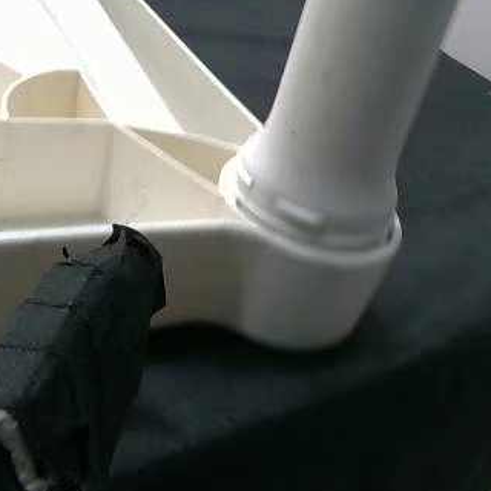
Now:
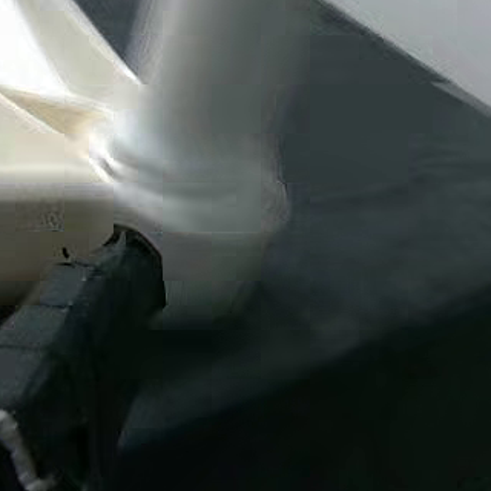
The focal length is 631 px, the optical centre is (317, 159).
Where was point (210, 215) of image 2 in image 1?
[329, 235]
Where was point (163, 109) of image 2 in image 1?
[290, 142]
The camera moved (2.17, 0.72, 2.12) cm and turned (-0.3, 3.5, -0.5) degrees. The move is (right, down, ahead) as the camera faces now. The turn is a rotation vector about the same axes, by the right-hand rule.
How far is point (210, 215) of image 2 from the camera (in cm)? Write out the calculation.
Match in image 1: (329, 235)
Lens distortion: small
Corrected for the turn = (329, 235) rotated by (0.3, -3.5, 0.5) degrees = (290, 232)
Disparity in x = 290 − 210 = 80 px
Pixels from centre = 290 − 317 = -27 px
Depth = (focal length × move right − pixels from centre × move ahead) / disparity = (631 × 2.17 − (-27) × 2.12) / 80 = (1369.27 − (-57.24)) / 80 = 1426.51 / 80 = 17.8 cm
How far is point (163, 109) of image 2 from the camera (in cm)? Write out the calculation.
Match in image 1: (290, 142)
Lens distortion: small
Corrected for the turn = (290, 142) rotated by (0.3, -3.5, 0.5) degrees = (251, 138)
Disparity in x = 251 − 163 = 88 px
Pixels from centre = 251 − 317 = -66 px
Depth = (focal length × move right − pixels from centre × move ahead) / disparity = (631 × 2.17 − (-66) × 2.12) / 88 = (1369.27 − (-139.92)) / 88 = 1509.19 / 88 = 17.1 cm
